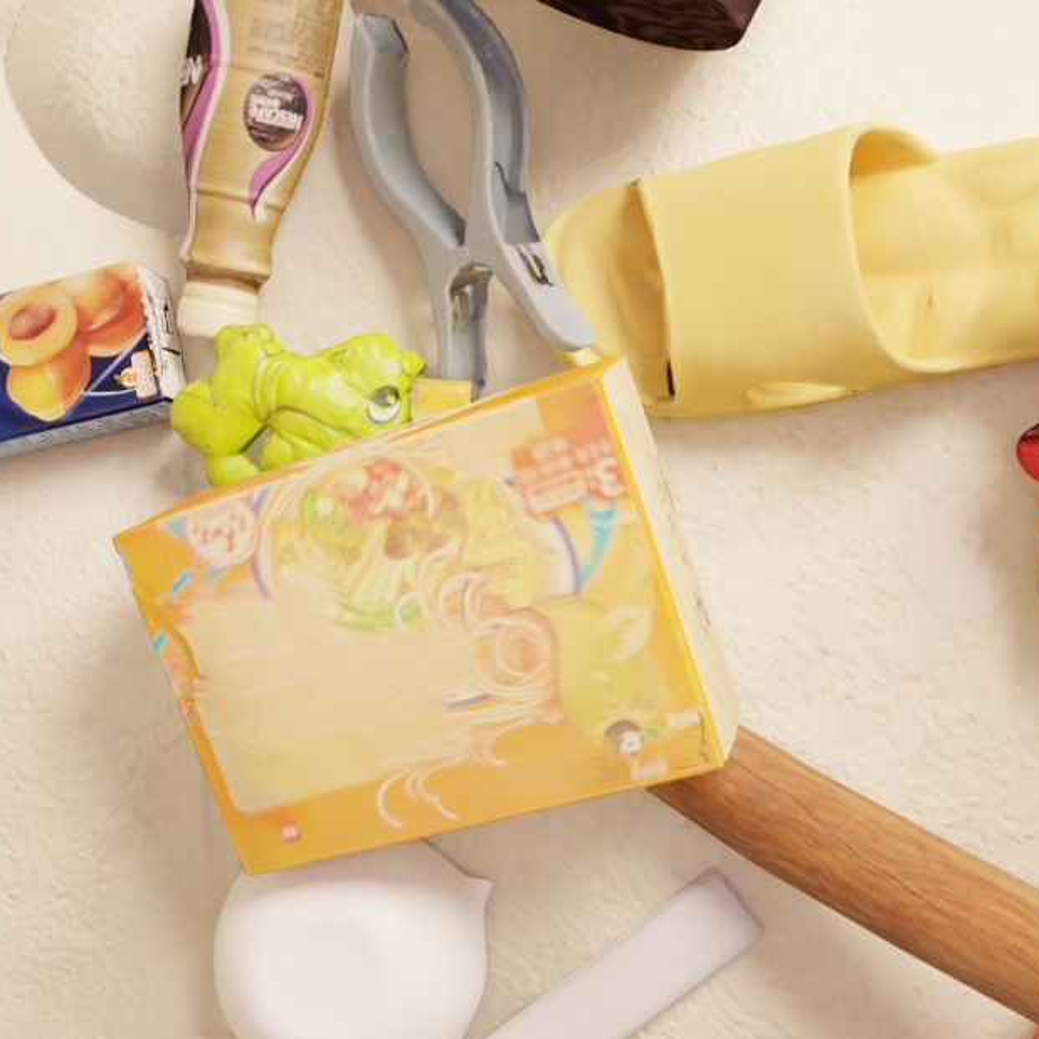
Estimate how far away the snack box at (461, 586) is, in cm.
58.2
